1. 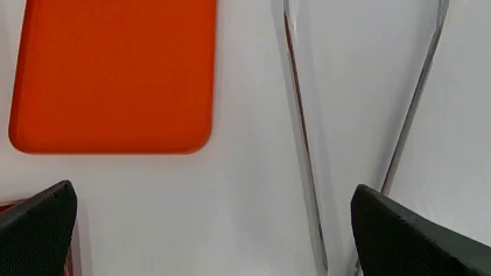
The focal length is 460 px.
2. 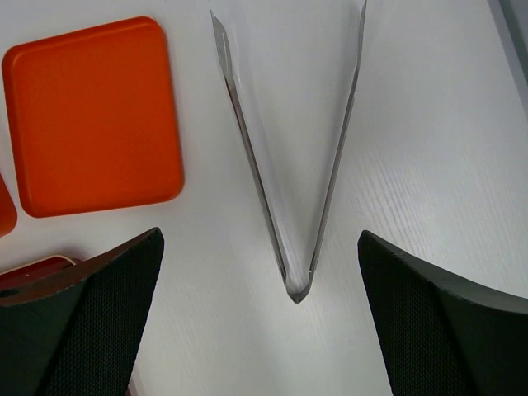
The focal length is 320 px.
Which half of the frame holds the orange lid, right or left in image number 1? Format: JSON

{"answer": "left"}

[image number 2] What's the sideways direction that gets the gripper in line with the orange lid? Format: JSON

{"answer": "left"}

